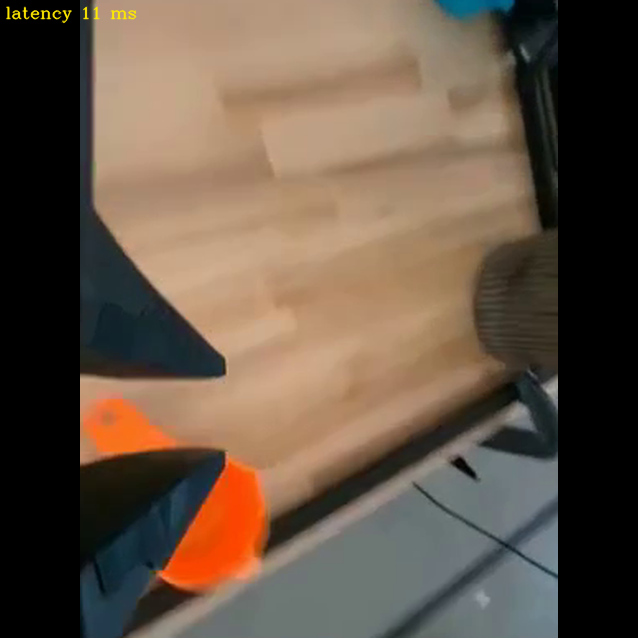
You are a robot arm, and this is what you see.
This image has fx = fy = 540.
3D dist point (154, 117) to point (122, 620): 364 mm
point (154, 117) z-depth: 370 mm
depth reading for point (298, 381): 431 mm
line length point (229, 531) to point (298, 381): 132 mm
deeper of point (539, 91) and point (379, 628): Point (379, 628)
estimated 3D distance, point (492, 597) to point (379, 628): 557 mm
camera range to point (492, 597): 1944 mm
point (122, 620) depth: 62 mm
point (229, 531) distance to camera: 350 mm
